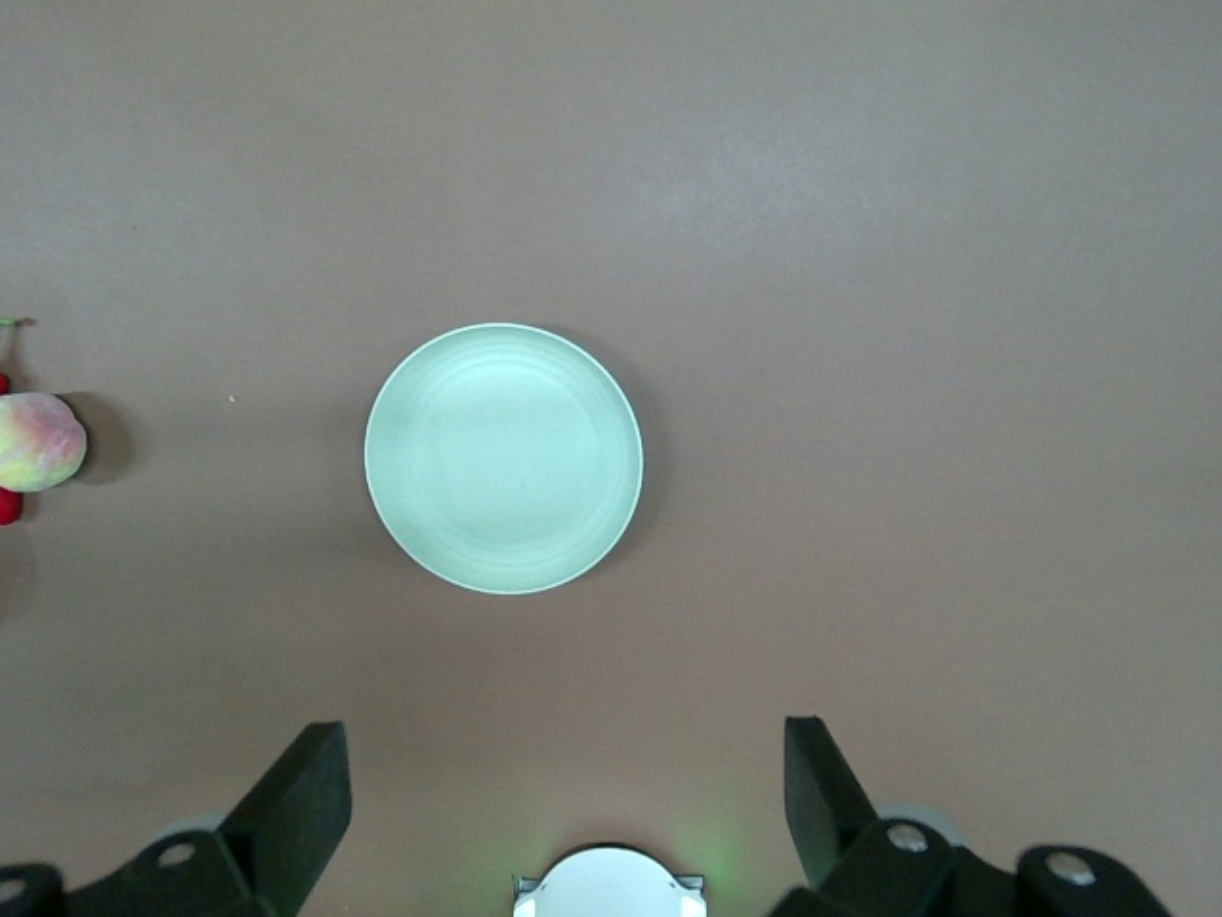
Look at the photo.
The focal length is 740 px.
- width (the green plate) (centimetres): 22.5
